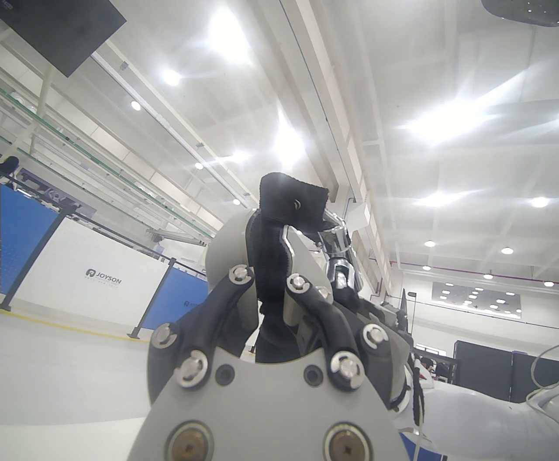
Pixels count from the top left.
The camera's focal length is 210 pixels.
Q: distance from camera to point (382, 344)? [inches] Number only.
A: 2.8
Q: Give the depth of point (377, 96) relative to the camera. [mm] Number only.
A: 3625
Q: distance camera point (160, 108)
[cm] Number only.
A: 408.0
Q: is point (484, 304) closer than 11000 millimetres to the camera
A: Yep.
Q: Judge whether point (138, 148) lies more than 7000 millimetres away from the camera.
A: Nope.
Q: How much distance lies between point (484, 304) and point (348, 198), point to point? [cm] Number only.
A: 565.1
